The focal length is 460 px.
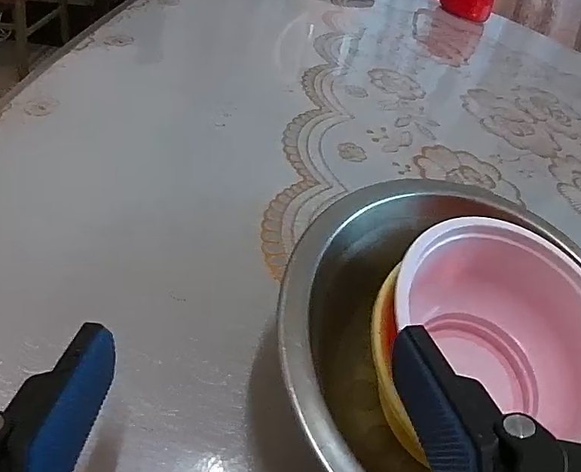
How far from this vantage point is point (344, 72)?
1.319ft

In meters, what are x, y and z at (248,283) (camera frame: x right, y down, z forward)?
(-0.020, 0.023, 0.220)

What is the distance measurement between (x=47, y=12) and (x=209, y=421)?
2.36 meters

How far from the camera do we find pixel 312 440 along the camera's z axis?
0.12 metres

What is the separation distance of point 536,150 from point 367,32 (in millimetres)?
240

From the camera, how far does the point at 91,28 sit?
1.240 ft

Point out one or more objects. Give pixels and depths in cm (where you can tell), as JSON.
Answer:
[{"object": "table", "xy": [142, 169], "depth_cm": 25.8}, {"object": "yellow bowl", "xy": [383, 341]}, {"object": "pink bowl", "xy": [504, 327], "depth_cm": 20.5}, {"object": "steel basin", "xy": [293, 341], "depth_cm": 14.1}]

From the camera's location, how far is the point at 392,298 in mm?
161

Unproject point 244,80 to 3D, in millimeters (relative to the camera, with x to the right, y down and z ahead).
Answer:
(-36, -124, 355)

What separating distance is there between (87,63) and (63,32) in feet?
6.73

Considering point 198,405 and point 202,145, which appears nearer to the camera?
point 198,405

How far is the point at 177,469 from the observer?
0.15m

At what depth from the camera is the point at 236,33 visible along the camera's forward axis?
0.42 m

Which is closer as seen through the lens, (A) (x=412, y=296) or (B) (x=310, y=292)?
(B) (x=310, y=292)

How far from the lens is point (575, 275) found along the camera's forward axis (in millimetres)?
185

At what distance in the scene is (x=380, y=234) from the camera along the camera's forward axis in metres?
0.20

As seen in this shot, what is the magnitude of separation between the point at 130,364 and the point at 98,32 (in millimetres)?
332

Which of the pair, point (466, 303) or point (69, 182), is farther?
point (69, 182)
